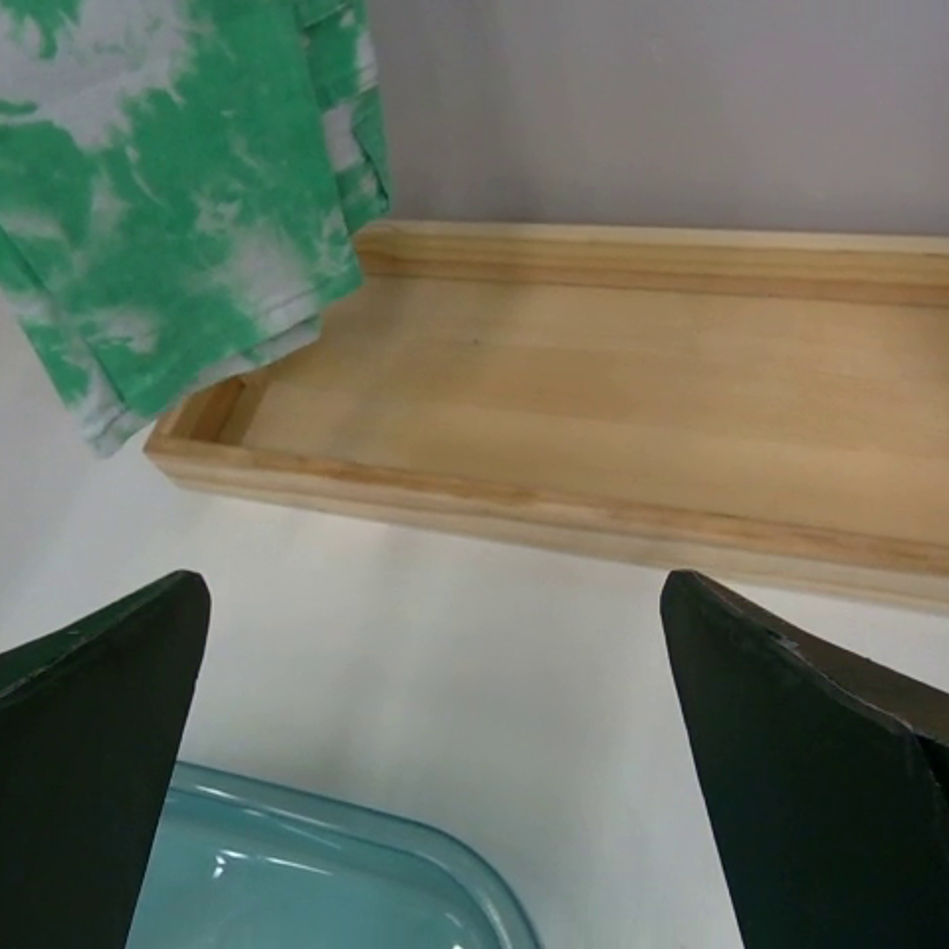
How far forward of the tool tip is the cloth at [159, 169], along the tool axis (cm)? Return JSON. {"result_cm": 24.8}
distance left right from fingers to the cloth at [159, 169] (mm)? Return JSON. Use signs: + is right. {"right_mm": -126}
